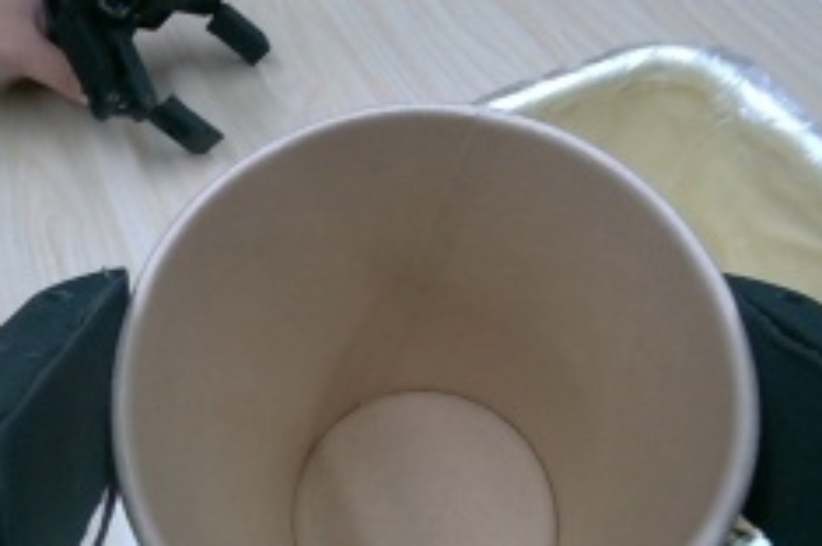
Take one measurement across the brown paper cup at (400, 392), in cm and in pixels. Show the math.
True size ≈ 7.0 cm
Edge pixels: (117, 392), (753, 392)
Size in the image = 753 - 117 = 636 px
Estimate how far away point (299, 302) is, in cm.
12.9
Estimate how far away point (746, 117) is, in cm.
25.4
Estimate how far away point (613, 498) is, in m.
0.112
